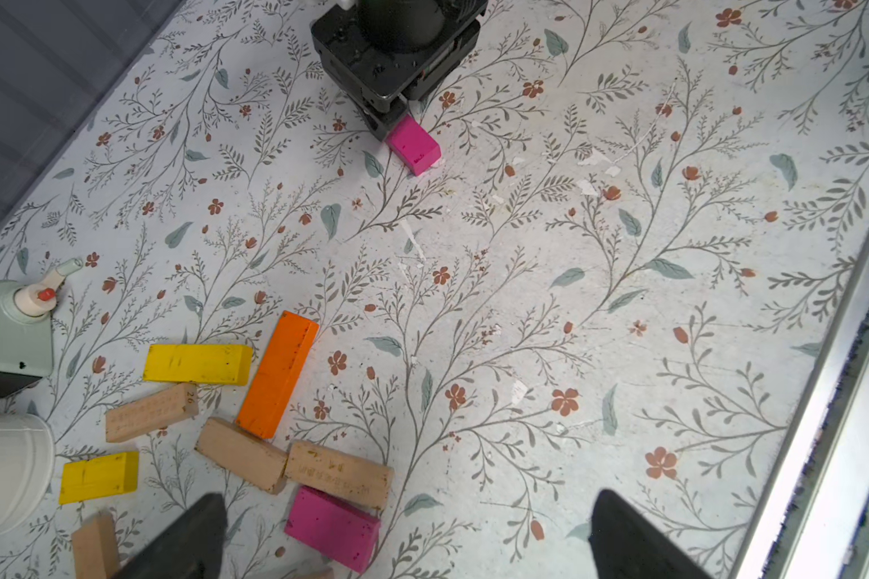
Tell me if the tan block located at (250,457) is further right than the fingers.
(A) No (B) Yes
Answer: A
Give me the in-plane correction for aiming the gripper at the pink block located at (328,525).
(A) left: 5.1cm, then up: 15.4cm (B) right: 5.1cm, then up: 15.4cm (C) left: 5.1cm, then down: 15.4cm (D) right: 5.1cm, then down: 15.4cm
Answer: C
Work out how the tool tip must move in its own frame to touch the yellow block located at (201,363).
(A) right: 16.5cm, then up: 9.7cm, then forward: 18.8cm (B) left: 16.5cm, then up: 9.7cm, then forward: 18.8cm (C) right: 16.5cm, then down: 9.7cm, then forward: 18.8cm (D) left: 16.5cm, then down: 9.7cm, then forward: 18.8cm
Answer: D
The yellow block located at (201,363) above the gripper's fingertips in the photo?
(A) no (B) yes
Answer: B
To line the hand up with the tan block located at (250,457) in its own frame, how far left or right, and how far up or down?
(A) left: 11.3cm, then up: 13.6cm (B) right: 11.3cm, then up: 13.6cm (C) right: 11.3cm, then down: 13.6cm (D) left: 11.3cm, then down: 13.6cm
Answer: D
